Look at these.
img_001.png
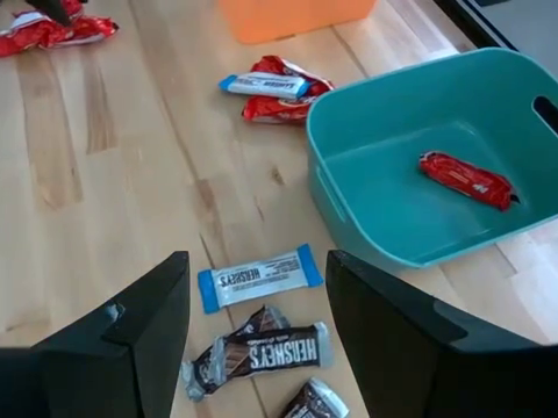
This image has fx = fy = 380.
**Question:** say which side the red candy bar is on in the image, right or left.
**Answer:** Right

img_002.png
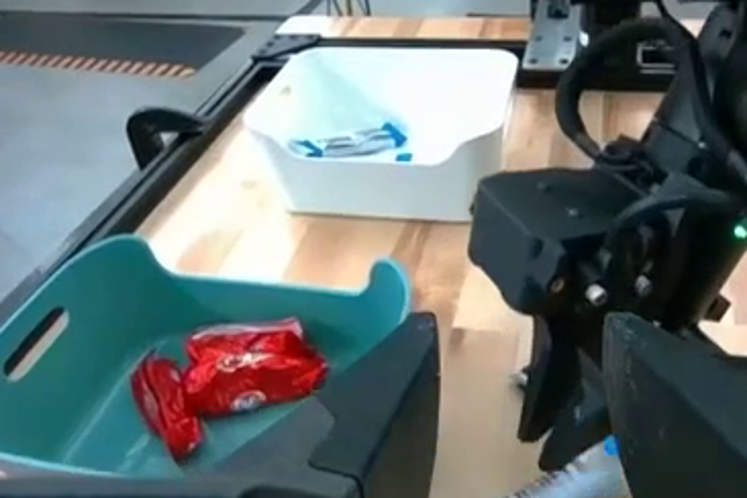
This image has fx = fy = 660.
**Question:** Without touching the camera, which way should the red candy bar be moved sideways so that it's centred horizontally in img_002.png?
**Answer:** Right

